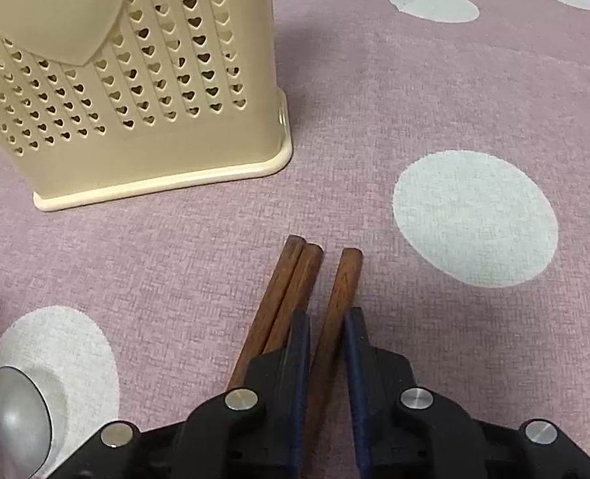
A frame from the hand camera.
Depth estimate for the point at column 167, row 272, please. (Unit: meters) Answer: 0.150 m
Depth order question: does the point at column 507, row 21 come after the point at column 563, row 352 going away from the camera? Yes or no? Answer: yes
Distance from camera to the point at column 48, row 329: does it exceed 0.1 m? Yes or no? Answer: yes
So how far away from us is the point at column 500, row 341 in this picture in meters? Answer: 0.121 m
